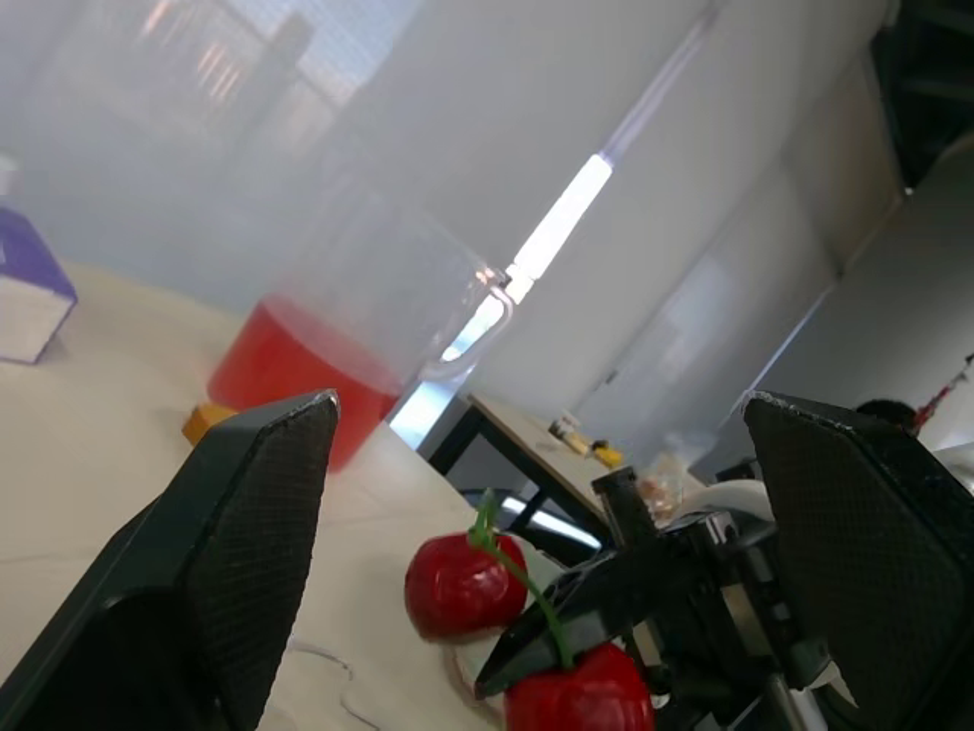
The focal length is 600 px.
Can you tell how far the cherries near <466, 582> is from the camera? about 13.1 cm
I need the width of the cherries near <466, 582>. about 2.4 cm
